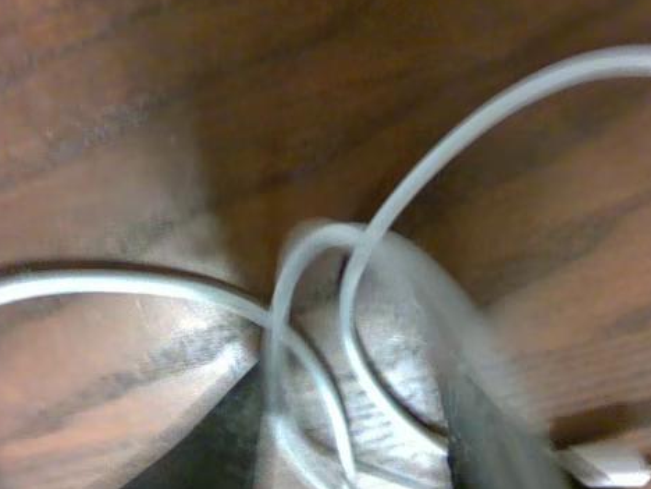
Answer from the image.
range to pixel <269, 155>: 0.077 m.
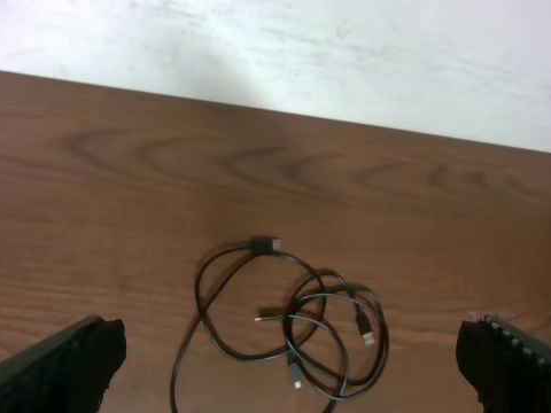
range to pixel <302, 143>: 0.570 m.
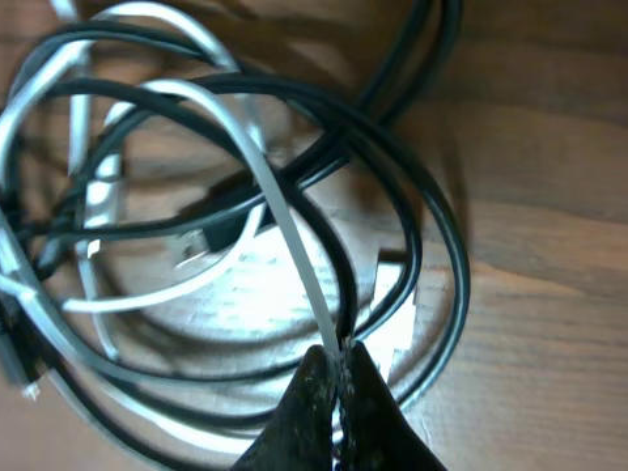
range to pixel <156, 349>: 0.151 m.
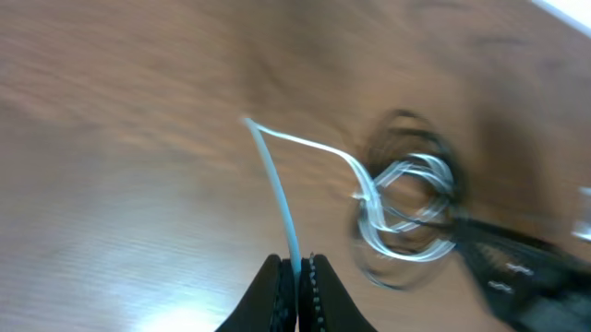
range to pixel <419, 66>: 0.372 m.
